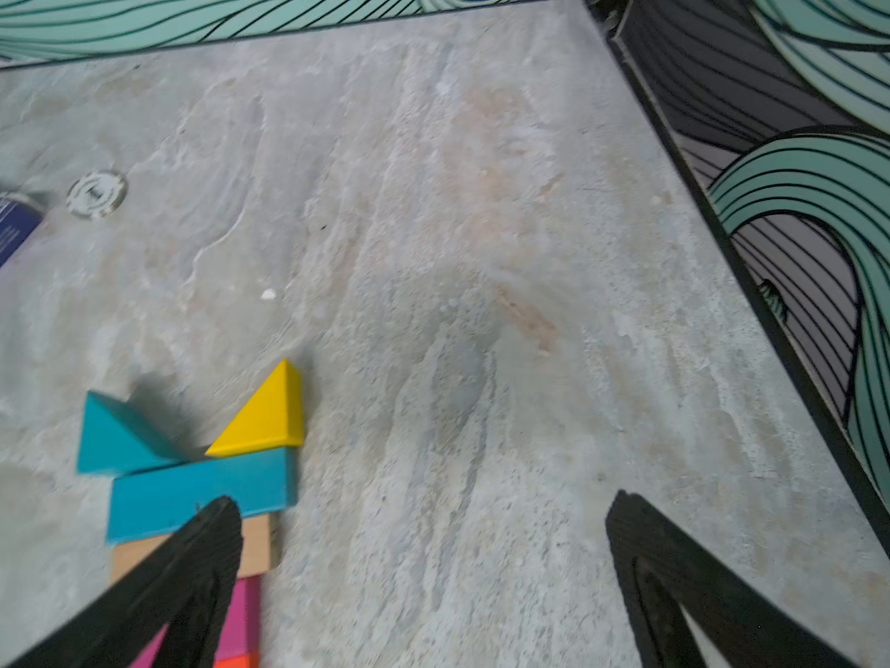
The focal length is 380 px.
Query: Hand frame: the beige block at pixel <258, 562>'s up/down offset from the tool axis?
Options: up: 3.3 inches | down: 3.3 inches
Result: down: 3.3 inches
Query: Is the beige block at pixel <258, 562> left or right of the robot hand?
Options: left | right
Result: left
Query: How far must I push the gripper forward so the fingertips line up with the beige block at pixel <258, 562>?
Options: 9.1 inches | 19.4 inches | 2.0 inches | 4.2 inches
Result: 2.0 inches
